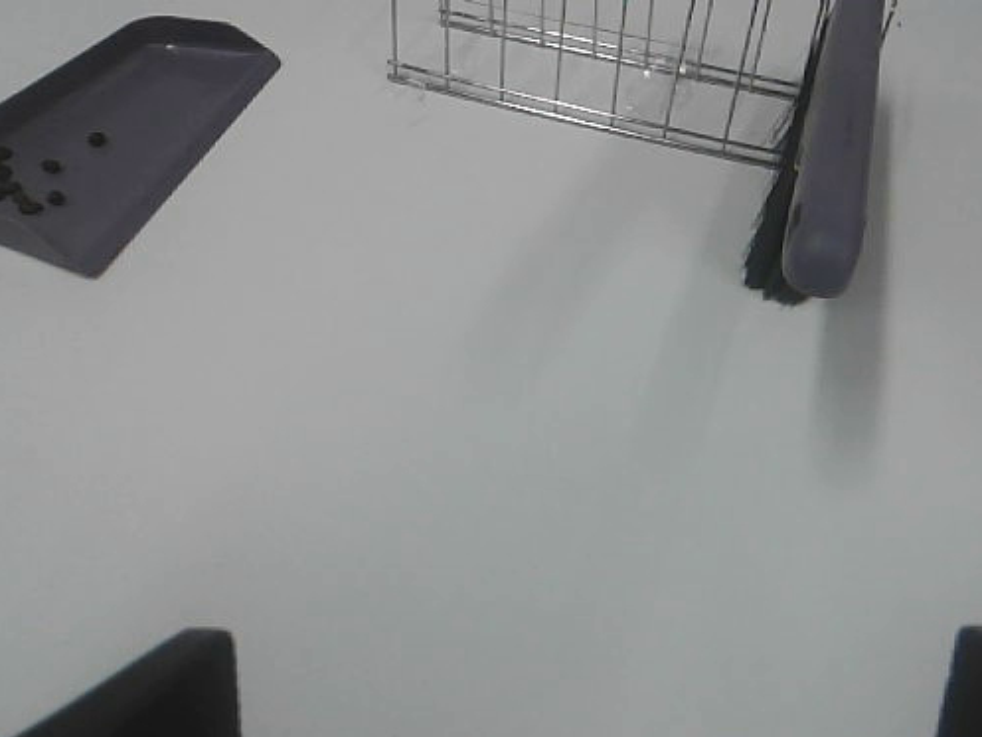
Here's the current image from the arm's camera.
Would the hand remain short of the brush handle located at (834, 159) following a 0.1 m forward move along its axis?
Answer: Yes.
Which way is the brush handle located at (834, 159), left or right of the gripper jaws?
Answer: right
